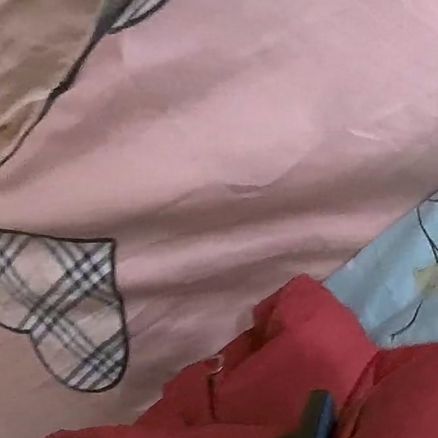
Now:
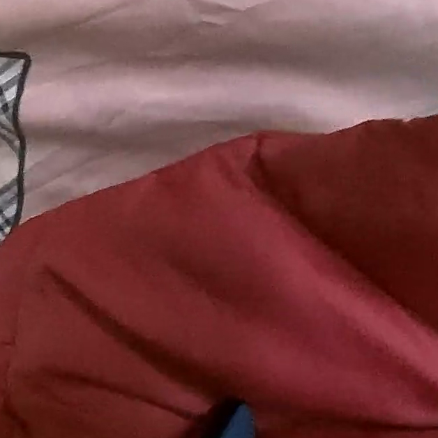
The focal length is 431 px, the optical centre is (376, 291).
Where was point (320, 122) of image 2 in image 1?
[341, 240]
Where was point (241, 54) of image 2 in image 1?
[274, 212]
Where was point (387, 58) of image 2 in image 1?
[369, 188]
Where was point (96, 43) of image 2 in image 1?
[169, 224]
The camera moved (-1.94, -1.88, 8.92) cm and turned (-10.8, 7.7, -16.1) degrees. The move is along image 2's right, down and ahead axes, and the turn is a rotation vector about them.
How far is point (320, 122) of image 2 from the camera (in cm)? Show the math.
Same point in image 1: (341, 240)
Lens distortion: too large to triangulate
Depth by eye ~ 20.4 cm
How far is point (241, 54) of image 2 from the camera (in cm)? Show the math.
Same point in image 1: (274, 212)
Lens distortion: too large to triangulate
Depth by eye ~ 16.7 cm
